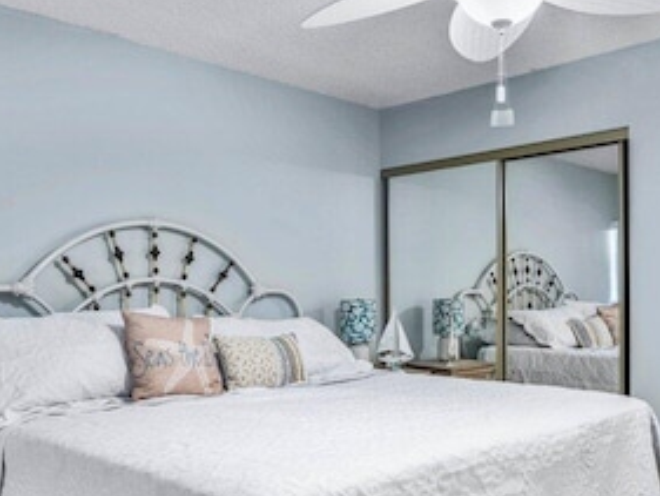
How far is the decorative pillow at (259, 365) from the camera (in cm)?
322.3
